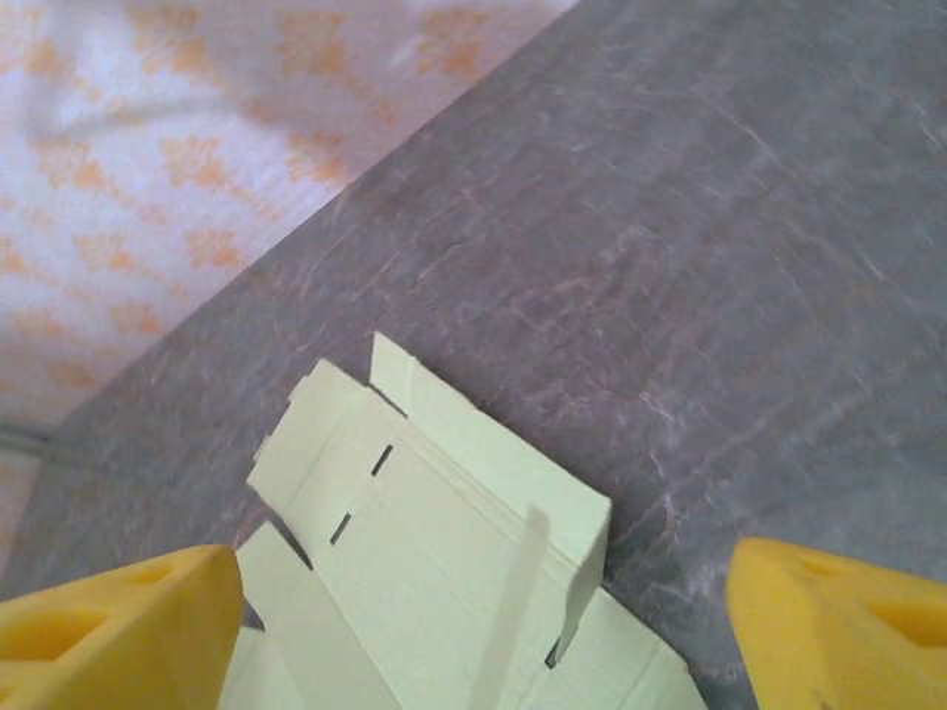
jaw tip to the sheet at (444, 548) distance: 192 millimeters.
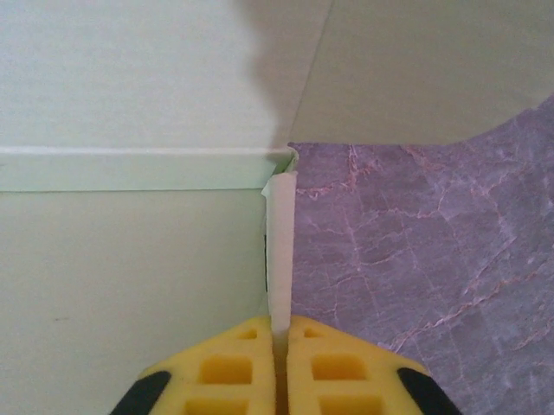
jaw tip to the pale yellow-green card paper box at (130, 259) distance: 53 millimeters.
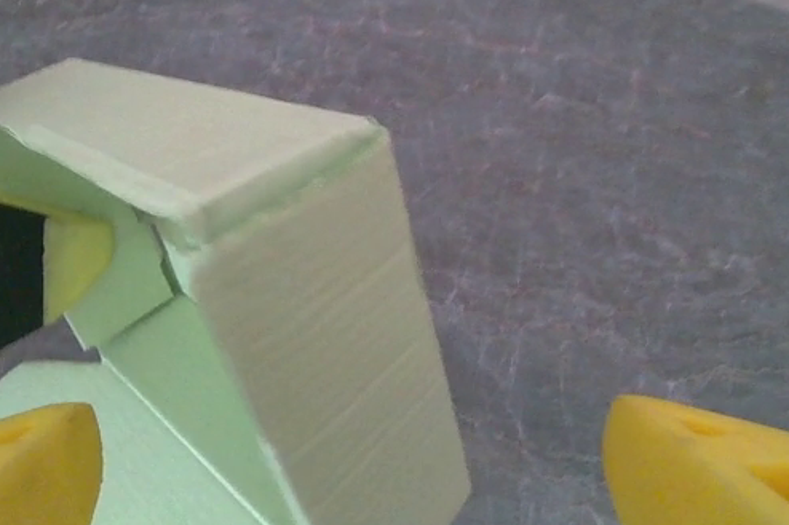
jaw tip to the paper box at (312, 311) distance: 20 millimeters.
